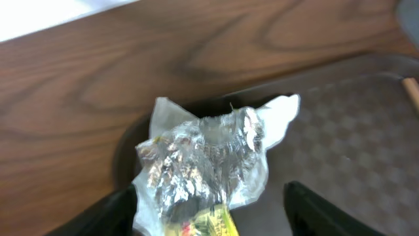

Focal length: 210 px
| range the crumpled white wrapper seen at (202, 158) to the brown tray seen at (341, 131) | 5.1 in. |
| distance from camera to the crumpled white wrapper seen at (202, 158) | 6.1 in. |
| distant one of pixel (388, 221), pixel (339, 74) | Pixel (339, 74). |
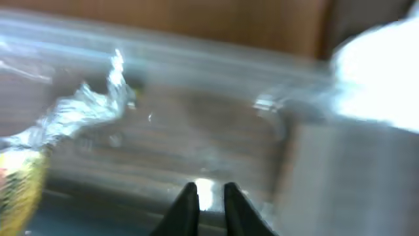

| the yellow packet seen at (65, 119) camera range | 7.6 in. |
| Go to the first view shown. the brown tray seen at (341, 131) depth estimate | 7.5 in. |
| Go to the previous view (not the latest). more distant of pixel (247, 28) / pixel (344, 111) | Pixel (247, 28). |
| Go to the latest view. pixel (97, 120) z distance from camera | 7.6 in. |
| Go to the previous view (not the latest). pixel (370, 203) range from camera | 6.8 in. |
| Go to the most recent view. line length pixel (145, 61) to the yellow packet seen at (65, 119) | 3.6 in. |
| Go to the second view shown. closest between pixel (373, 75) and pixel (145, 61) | Pixel (373, 75). |
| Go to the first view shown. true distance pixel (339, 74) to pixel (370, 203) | 4.6 in. |
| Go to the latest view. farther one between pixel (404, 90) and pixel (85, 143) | Pixel (85, 143). |
